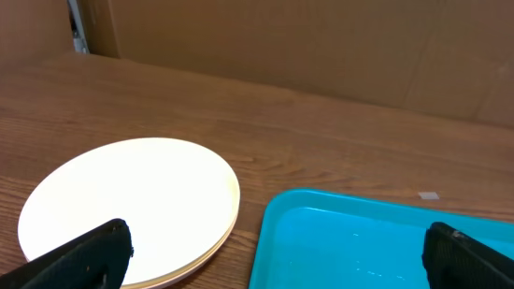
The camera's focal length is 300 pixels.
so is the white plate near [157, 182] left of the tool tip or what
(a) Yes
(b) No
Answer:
(a)
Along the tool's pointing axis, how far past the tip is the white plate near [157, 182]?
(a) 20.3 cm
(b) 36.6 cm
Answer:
(a)
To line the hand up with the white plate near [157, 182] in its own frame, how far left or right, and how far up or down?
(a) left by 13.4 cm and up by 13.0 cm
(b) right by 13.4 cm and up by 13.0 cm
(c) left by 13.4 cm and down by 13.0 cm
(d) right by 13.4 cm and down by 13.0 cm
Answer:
(c)
